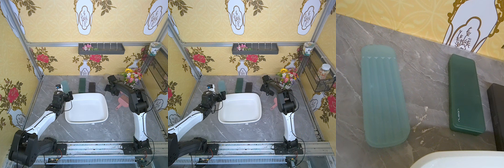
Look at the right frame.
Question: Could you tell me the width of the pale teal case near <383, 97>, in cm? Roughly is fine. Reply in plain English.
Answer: The real-world width of the pale teal case near <383, 97> is close to 8 cm.

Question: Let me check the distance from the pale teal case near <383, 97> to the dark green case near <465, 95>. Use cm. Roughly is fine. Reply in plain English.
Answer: The vector from the pale teal case near <383, 97> to the dark green case near <465, 95> has a length of 18 cm.

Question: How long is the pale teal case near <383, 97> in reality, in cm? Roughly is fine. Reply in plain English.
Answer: A ruler laid along the pale teal case near <383, 97> would read about 21 cm.

